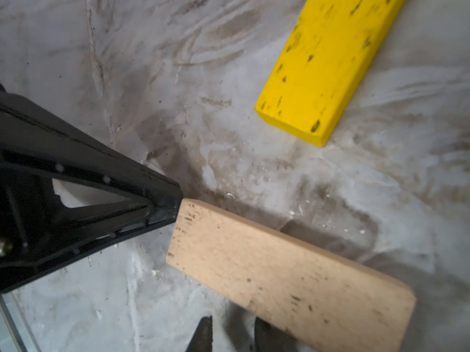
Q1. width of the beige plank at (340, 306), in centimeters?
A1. 3.0

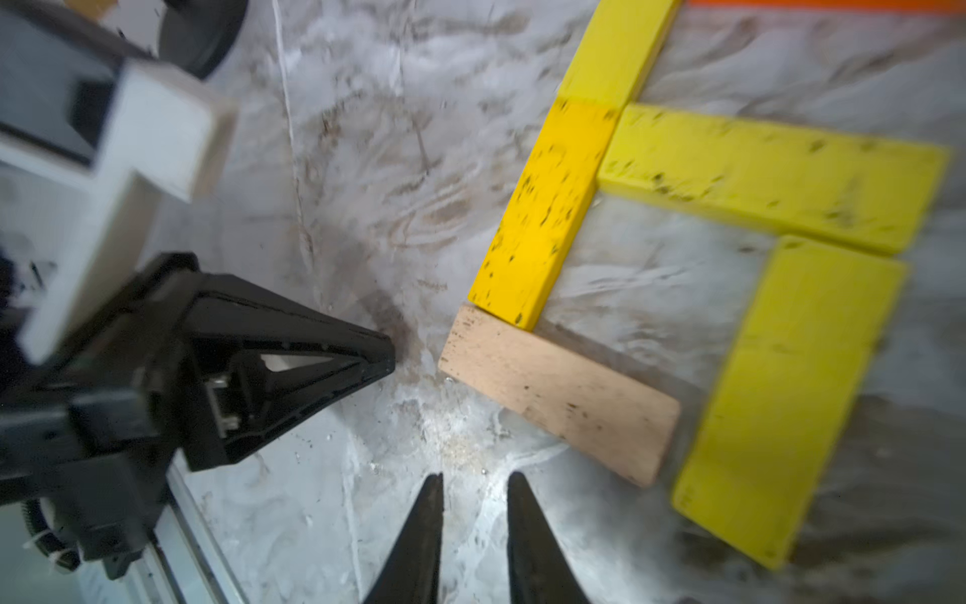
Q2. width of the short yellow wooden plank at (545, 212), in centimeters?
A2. 3.1

